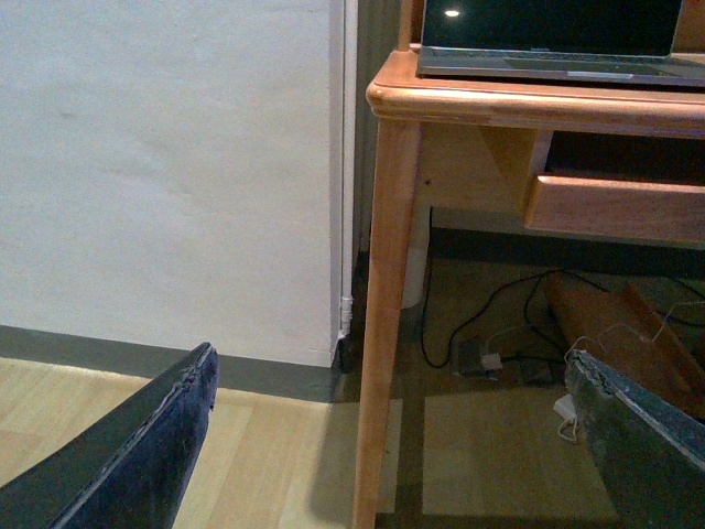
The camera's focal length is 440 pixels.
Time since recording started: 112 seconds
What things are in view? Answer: A laptop, a wooden desk, cables, power adapters, a white wall and a wooden floor are in view.
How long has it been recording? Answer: It has been recording for 112 seconds.
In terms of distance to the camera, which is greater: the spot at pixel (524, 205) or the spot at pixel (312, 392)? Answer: the spot at pixel (312, 392)
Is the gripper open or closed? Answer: The gripper is open.
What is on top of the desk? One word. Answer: Laptop
